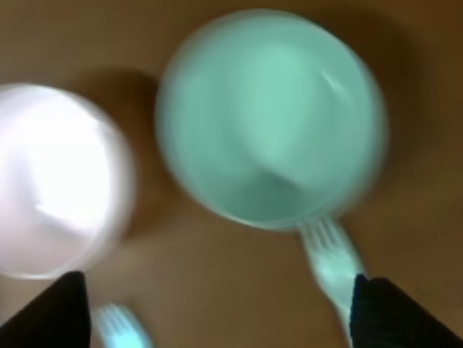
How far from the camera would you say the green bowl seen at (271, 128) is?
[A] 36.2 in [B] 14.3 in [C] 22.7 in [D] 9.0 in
[B] 14.3 in

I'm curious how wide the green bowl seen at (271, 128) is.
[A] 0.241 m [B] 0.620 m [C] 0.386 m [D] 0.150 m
[D] 0.150 m

